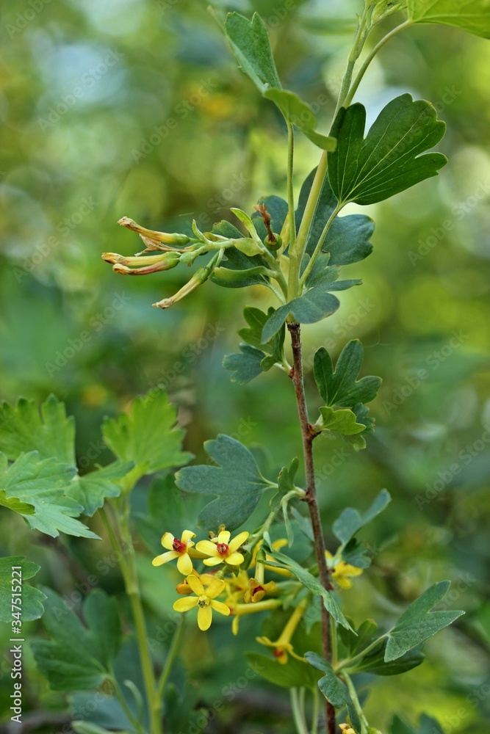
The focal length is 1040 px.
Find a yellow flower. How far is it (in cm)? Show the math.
Location: (286, 636)
Edge pixels: (277, 660), (304, 599)
Size in pixels = sqrt((304 - 277)^2 + (660 - 599)^2) = 67 px
Physical size ≈ 1.8 cm
Distance from the camera = focal length * physical size / size in pixels = 1040 * 1.8 / 67 = 27.9 cm
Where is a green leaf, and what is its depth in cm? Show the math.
Location: (384, 150)
Edge pixels: (330, 182), (440, 120)
Size in pixels = sqrt((440 - 330)^2 + (182 - 120)^2) = 126 px
Physical size ≈ 3.0 cm
Distance from the camera = focal length * physical size / size in pixels = 1040 * 3.0 / 126 = 24.8 cm
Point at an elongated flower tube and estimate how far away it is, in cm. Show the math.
Location: (143, 261)
Edge pixels: (106, 262), (178, 262)
Size in pixels = 178 - 106 = 72 px
Physical size ≈ 1.6 cm
Distance from the camera = focal length * physical size / size in pixels = 1040 * 1.6 / 72 = 23.1 cm
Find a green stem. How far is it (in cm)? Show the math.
Location: (370, 59)
Edge pixels: (344, 106), (408, 19)
Size in pixels = sqrt((408 - 344)^2 + (106 - 19)^2) = 108 px
Physical size ≈ 2.5 cm
Distance from the camera = focal length * physical size / size in pixels = 1040 * 2.5 / 108 = 24.1 cm
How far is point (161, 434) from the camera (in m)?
0.32
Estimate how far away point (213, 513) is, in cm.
26.0
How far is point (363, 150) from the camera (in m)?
0.25
